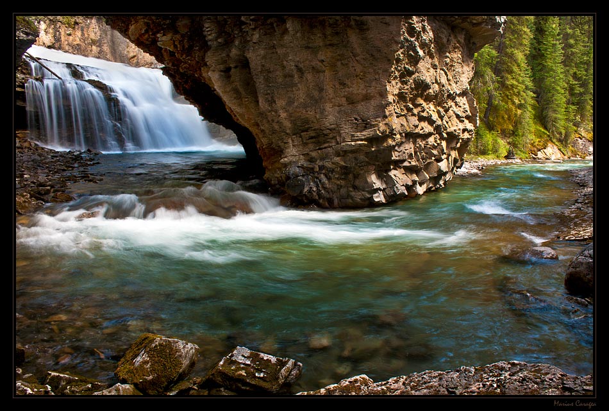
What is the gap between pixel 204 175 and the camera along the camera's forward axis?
48.9 feet

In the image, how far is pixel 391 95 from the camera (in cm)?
1005

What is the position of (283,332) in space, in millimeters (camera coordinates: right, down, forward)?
(-239, 1412, 4117)

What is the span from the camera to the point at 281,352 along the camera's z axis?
3705 mm

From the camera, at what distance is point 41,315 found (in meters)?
4.36

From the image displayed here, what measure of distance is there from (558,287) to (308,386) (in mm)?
3818

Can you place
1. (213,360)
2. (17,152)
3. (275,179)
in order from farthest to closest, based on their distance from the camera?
1. (17,152)
2. (275,179)
3. (213,360)

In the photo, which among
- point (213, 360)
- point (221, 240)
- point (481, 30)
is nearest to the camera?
point (213, 360)

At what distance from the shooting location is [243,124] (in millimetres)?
11227

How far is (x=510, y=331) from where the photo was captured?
12.9 ft

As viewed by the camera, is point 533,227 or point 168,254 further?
point 533,227

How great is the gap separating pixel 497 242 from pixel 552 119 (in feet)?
104

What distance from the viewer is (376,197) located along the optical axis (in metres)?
10.8

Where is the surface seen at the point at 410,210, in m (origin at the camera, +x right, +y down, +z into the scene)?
(2.97, 0.14, 10.38)

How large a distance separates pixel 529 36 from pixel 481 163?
1356 centimetres

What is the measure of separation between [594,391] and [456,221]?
24.6 feet

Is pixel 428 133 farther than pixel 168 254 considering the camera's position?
Yes

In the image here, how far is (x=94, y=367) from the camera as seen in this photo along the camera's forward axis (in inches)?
134

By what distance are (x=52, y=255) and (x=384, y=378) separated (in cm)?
613

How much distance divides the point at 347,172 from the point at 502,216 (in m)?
4.14

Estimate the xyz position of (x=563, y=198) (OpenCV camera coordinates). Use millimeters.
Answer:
(8193, -223, 11695)

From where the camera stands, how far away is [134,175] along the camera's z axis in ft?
47.9

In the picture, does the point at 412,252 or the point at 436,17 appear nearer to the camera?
the point at 412,252
